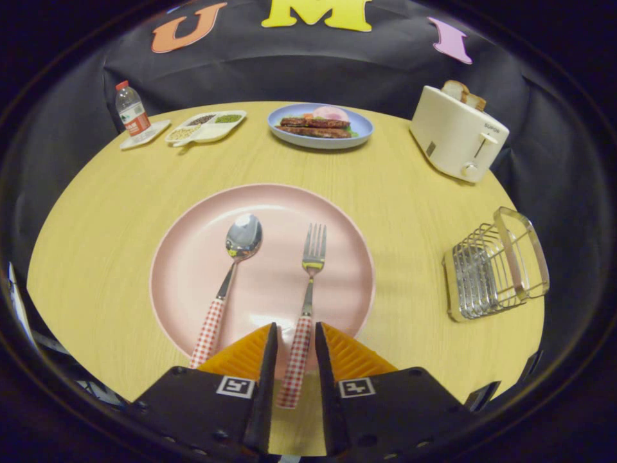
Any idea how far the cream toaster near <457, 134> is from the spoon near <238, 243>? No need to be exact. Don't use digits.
Thirty-seven centimetres
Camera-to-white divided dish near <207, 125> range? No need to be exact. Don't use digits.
Thirty-three centimetres
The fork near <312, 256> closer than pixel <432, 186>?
Yes
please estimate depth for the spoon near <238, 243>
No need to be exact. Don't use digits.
Eighteen centimetres
